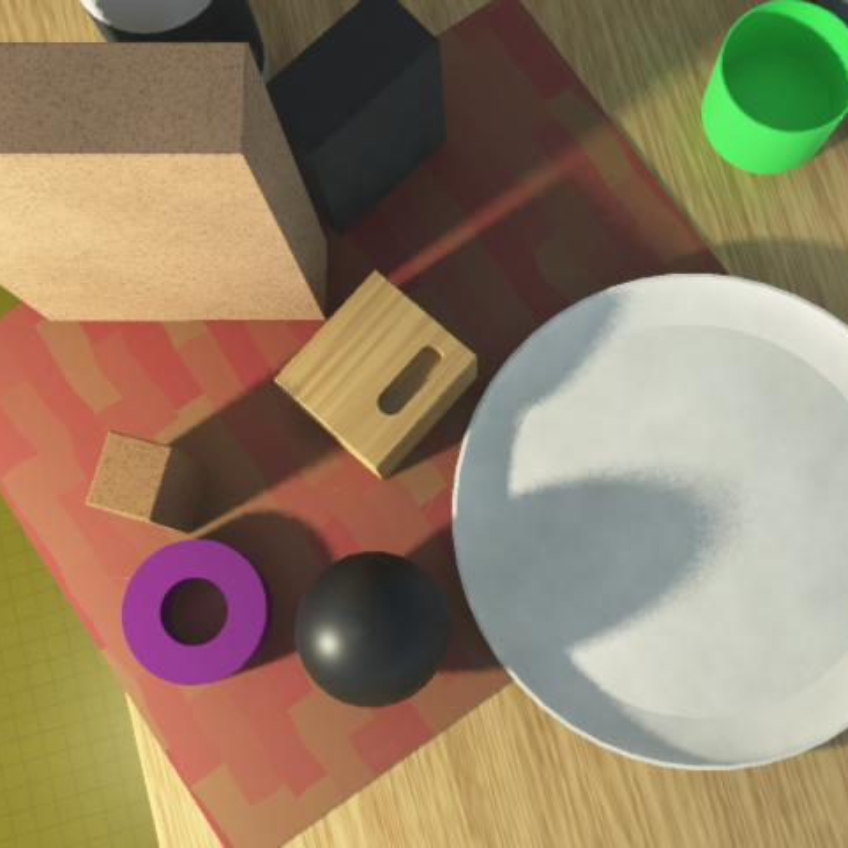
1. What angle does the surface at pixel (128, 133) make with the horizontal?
0°
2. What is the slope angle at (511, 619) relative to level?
20°
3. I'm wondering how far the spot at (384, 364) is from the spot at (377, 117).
11cm
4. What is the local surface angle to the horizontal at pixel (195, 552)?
0°
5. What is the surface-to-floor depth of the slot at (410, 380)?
1cm
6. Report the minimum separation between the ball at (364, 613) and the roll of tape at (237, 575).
2cm
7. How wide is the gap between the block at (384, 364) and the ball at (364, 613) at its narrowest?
4cm
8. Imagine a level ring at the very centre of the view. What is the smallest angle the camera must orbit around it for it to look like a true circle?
10°
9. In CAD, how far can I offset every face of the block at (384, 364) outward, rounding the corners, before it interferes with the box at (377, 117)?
4cm
